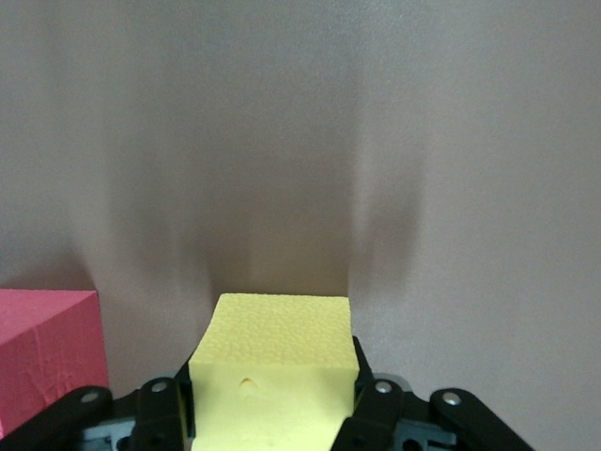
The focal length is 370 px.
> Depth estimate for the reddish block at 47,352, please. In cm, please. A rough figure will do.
Close to 15 cm.
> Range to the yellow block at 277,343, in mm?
Somewhere near 128 mm.
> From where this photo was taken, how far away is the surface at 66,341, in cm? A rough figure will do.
It's roughly 16 cm from the lens.
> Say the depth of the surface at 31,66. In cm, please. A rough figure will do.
The camera is 16 cm from the surface at 31,66.
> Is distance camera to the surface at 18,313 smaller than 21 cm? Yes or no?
yes
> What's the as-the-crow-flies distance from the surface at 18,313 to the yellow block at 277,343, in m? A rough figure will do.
roughly 0.12 m
